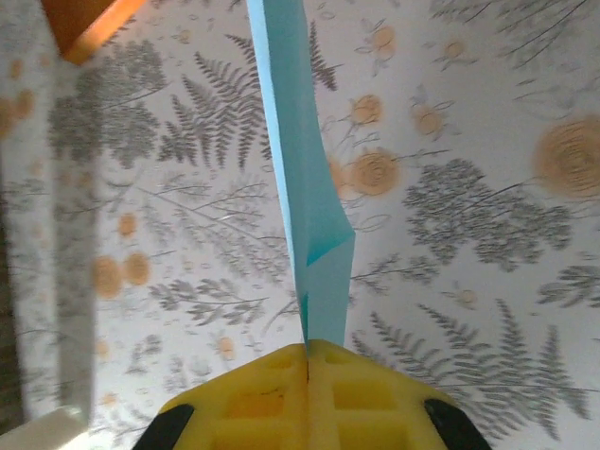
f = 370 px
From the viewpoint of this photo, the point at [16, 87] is 0.38m away.
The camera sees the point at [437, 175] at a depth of 0.21m.
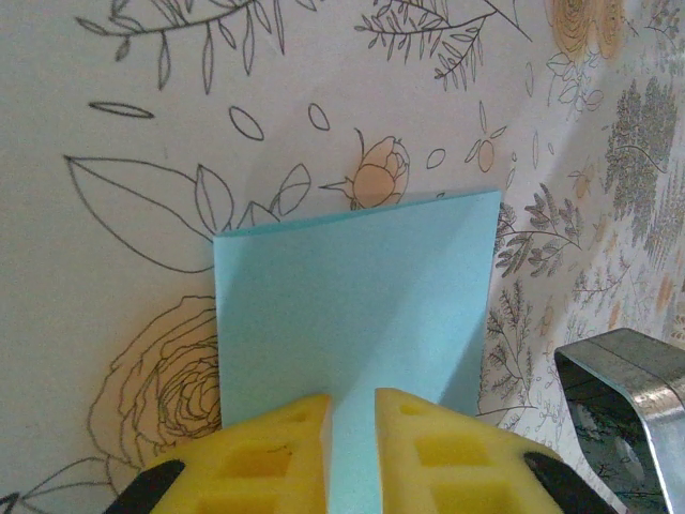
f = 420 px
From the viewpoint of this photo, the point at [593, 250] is 0.22m away.
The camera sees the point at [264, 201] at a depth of 0.07m.
